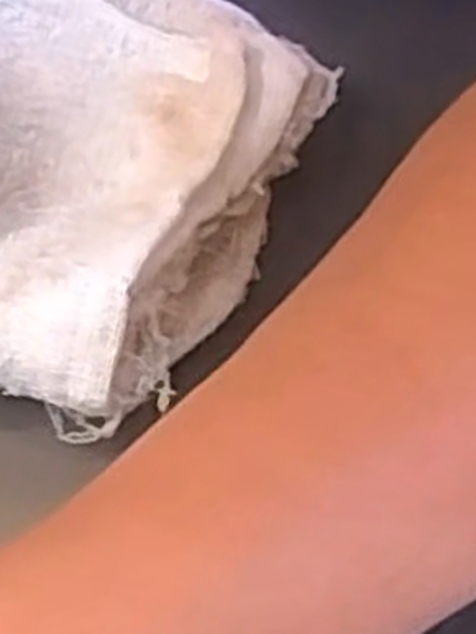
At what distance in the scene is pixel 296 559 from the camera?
7.68 inches

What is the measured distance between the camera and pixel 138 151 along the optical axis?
12.62 inches

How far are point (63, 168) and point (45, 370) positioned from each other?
0.257 ft

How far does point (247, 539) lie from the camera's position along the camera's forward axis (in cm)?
19.2

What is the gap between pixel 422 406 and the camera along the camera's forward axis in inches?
8.16

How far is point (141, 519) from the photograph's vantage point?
194 mm

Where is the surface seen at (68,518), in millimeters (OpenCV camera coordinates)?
(-29, 34, 200)

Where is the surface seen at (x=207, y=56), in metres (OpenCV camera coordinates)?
(-0.009, -0.073, 0.332)

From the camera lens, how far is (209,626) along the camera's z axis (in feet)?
0.62

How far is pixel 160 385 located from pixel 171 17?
0.13 metres

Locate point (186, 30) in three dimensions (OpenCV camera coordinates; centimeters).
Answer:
(-1.5, -8.5, 35.0)

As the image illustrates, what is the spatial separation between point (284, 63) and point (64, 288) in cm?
10.3

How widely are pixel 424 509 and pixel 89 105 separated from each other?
184mm

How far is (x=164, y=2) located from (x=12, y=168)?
0.238 ft

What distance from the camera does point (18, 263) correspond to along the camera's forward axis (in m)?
0.29

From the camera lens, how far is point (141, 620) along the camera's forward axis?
7.25 inches

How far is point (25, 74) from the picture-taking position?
0.35 metres

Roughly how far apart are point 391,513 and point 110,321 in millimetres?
99
